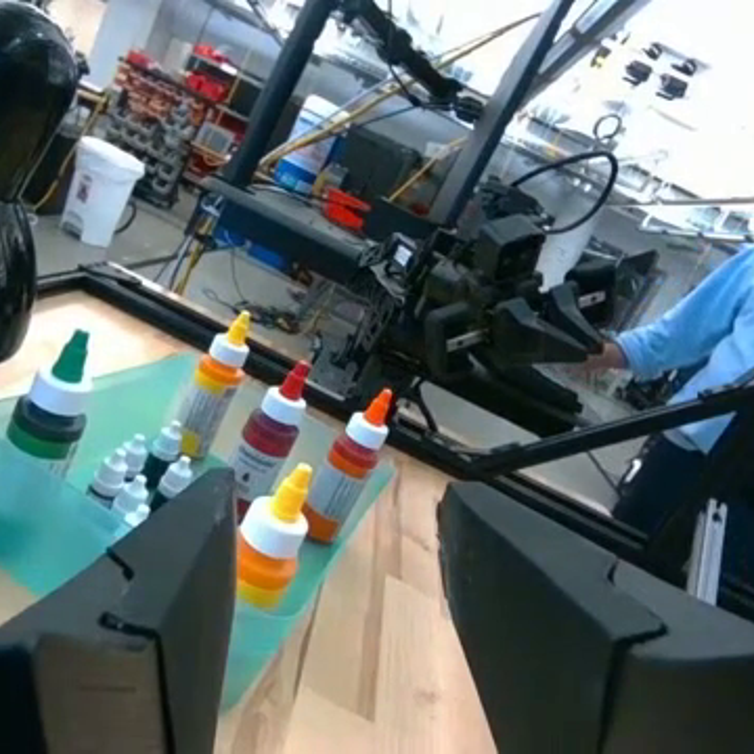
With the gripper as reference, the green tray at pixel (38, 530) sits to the left.
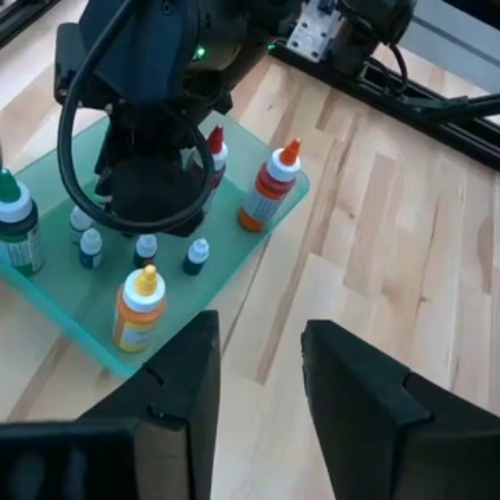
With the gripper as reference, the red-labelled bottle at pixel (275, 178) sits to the right.
